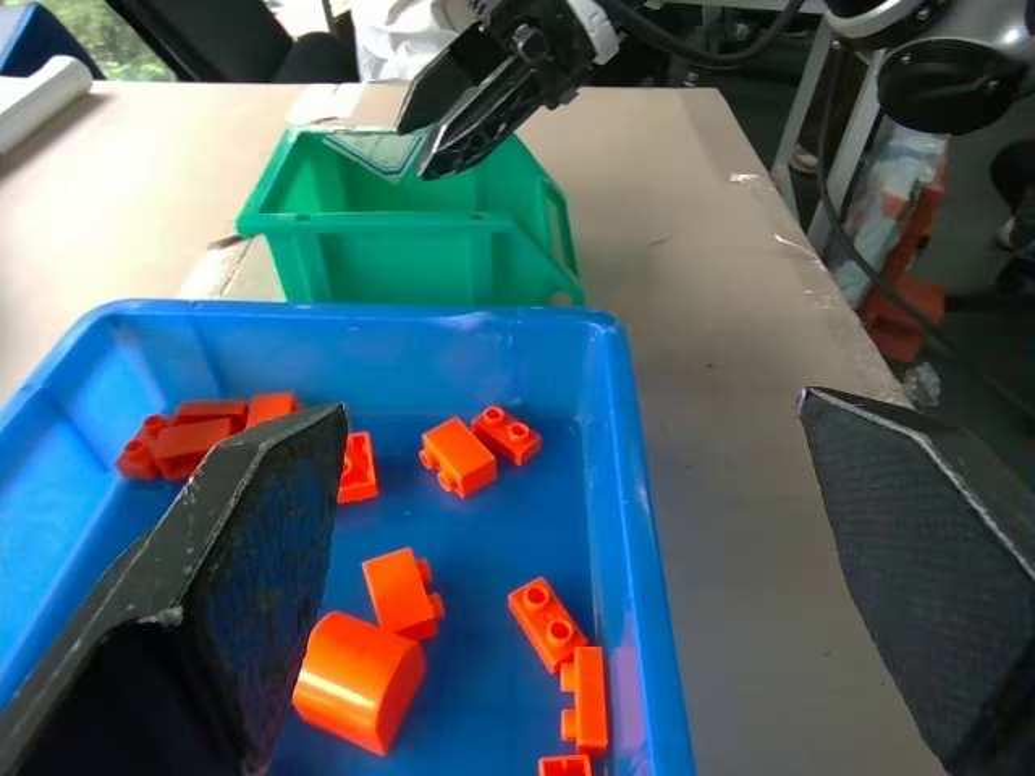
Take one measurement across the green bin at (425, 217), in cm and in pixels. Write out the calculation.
Physical size ≈ 17.9 cm
Edge pixels: (241, 214), (568, 221)
Size in the image = √((568 − 241)² + (221 − 214)²) = 327 px
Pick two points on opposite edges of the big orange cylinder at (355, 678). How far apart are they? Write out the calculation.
Physical size ≈ 3.3 cm
Edge pixels: (332, 733), (378, 628)
Size in the image = √((378 − 332)² + (733 − 628)²) = 115 px
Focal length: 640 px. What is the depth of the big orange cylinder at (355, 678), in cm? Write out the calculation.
Distance = focal length × physical size ÷ size in the image = 640 × 3.3 ÷ 115 = 18.4 cm
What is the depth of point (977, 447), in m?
0.068
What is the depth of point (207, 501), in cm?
6.5
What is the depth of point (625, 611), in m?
0.184
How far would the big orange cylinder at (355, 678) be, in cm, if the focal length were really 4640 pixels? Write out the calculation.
Distance = focal length × physical size ÷ size in the image = 4640 × 3.3 ÷ 115 = 133.1 cm
